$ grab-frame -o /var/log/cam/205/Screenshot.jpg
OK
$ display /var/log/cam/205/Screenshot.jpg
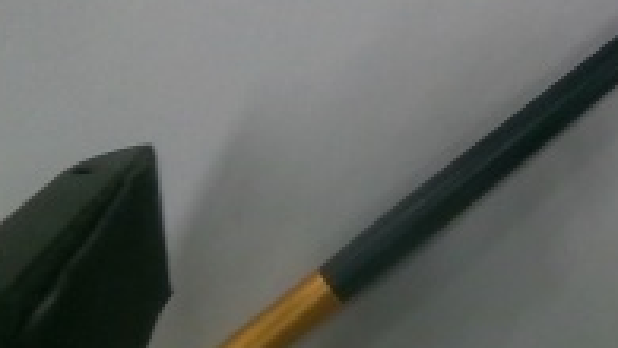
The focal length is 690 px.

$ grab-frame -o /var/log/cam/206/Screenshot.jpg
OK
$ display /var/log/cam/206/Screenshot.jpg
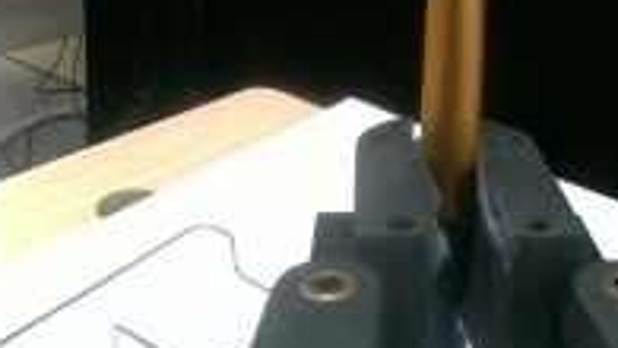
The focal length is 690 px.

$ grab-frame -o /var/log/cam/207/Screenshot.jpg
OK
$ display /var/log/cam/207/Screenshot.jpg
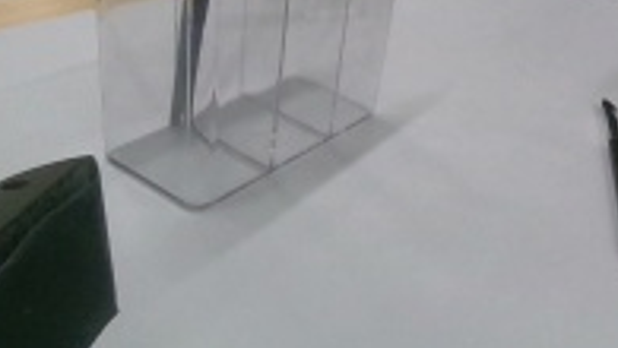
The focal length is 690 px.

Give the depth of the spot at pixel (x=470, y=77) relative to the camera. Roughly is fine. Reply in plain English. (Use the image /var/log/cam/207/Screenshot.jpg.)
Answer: The depth is 413 mm.
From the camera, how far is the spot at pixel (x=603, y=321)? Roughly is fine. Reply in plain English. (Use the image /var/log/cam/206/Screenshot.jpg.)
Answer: 64 mm.
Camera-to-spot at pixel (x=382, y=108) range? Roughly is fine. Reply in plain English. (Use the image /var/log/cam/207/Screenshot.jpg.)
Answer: The spot at pixel (x=382, y=108) sits about 365 mm away.
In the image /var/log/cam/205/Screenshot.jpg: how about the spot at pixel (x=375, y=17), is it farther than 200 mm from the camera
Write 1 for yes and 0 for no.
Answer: 0
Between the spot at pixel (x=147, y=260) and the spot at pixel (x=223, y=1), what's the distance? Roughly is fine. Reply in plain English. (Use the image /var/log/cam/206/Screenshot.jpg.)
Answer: approx 1368 mm
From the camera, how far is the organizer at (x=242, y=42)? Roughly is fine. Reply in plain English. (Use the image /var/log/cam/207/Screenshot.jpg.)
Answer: It's about 248 mm away.
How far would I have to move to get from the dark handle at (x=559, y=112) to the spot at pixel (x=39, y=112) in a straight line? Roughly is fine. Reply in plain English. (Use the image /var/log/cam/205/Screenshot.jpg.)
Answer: Somewhere around 91 mm.
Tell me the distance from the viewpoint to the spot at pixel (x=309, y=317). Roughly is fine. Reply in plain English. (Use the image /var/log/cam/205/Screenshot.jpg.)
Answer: Estimated at 122 mm.
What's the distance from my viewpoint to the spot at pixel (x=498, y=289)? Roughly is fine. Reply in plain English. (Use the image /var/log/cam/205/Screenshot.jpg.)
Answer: 121 mm or so.
